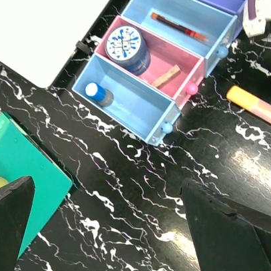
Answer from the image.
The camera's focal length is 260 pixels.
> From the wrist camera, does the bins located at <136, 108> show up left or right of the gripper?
Right.
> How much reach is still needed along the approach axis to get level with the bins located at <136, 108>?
0.288 metres.
